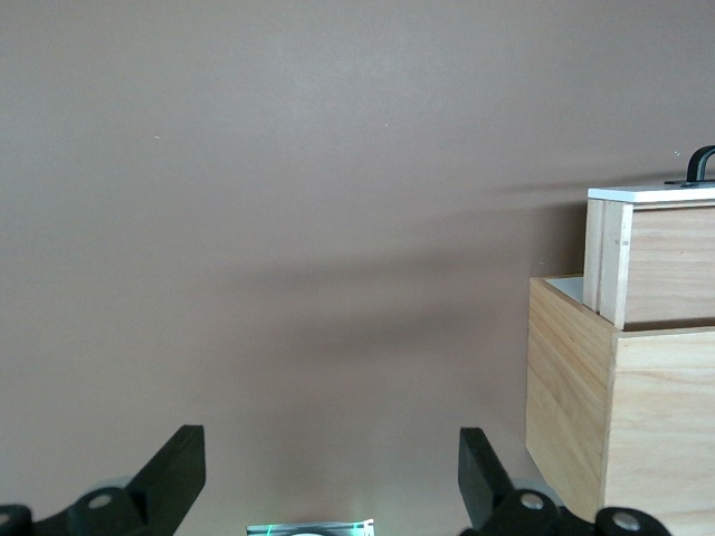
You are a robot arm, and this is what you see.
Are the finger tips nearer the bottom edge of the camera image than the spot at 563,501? no
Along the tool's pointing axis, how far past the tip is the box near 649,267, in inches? 10.3 in
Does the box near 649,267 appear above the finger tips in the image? yes
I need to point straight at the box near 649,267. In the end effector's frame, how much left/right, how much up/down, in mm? right by 292 mm, up by 45 mm
